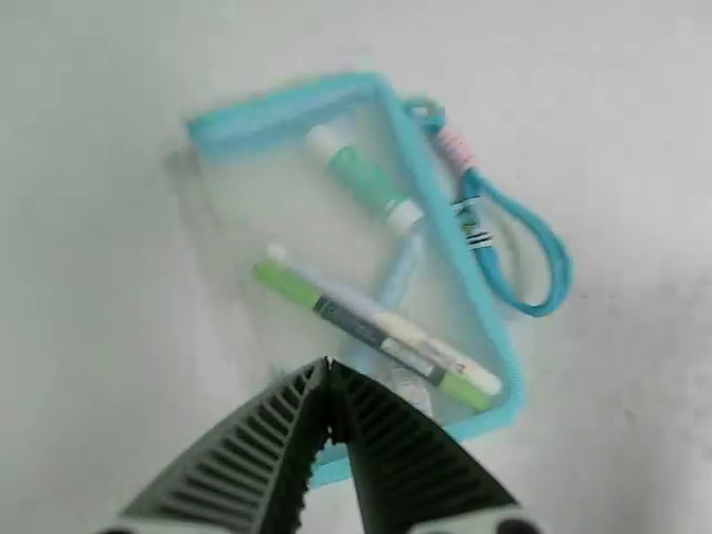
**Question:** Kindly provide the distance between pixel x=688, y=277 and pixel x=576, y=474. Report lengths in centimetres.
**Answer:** 12.1

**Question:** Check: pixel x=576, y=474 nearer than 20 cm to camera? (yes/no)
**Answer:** No.

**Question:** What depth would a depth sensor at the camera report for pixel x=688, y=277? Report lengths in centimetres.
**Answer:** 27.1

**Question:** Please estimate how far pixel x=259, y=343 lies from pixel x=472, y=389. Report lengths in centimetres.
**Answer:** 12.1

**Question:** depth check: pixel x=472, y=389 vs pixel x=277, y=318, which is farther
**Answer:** pixel x=277, y=318

